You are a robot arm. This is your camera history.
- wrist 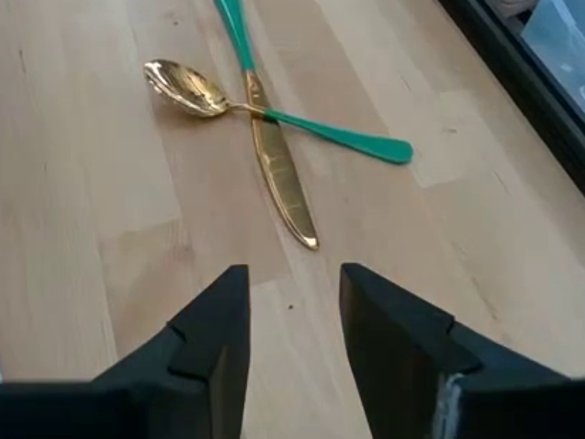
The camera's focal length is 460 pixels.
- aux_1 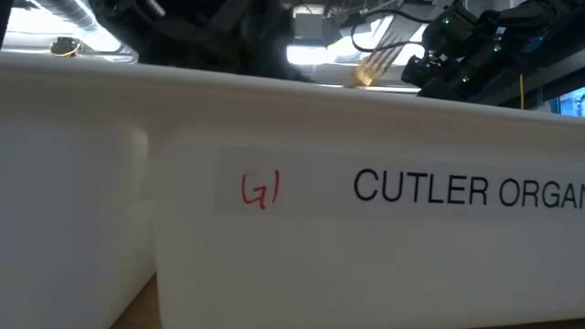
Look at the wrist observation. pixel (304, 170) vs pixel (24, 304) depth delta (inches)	2.5
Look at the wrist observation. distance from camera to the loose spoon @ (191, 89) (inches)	11.2
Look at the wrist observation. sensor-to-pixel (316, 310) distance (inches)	9.6
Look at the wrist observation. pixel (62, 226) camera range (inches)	9.5
